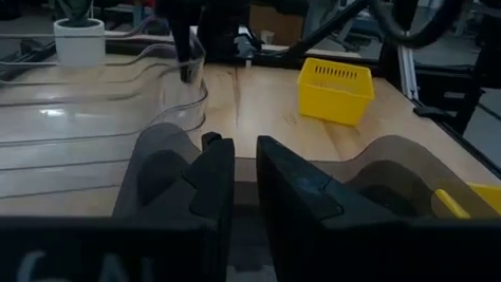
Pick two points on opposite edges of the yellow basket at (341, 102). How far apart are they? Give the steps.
Real span ≈ 11.2 cm
Opposite edges: (297, 85), (372, 99)
Span in pixels = sqrt((372 - 297)^2 + (99 - 85)^2) = 76 px
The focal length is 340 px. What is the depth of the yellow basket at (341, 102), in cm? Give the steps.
Depth = focal length * real span / span in pixels = 340 * 11.2 / 76 = 50.1 cm
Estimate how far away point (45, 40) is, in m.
0.703
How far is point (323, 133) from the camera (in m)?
0.518
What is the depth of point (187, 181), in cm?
7.3
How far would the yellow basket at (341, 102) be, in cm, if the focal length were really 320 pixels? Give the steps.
Depth = focal length * real span / span in pixels = 320 * 11.2 / 76 = 47.2 cm
